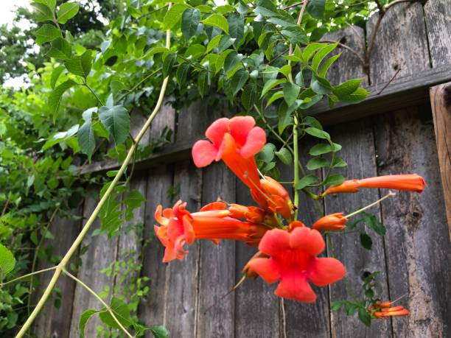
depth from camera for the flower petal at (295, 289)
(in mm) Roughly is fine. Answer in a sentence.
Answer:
It's 374 millimetres away.
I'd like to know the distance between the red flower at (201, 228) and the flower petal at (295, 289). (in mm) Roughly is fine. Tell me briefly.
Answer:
About 84 millimetres.
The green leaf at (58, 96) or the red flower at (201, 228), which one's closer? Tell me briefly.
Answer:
Should be the red flower.
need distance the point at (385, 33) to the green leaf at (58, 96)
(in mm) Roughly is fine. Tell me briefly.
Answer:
417 millimetres
